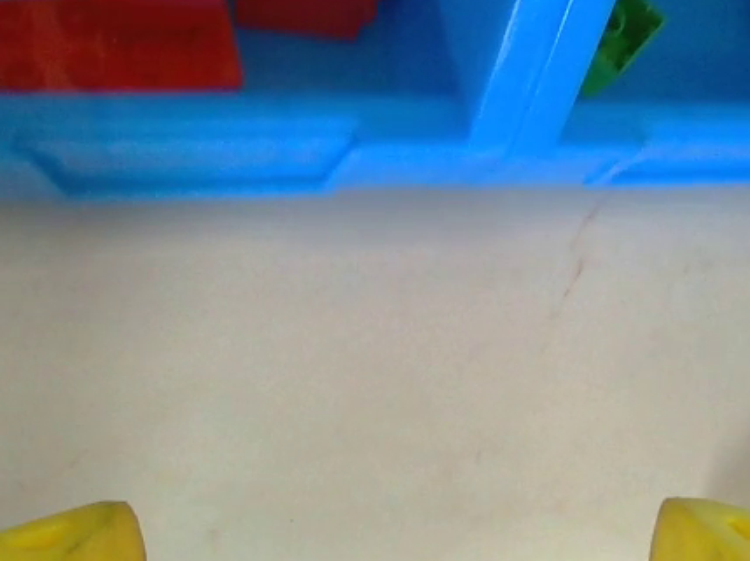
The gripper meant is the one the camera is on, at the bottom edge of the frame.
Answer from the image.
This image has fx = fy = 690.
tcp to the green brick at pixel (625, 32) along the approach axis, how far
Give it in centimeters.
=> 17 centimeters
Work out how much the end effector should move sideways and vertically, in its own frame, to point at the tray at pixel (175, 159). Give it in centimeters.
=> left by 5 centimeters and up by 3 centimeters
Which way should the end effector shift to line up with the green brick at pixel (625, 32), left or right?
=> right
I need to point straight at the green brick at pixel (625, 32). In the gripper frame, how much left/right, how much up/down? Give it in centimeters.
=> right by 8 centimeters and up by 5 centimeters
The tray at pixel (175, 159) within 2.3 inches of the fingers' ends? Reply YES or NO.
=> NO
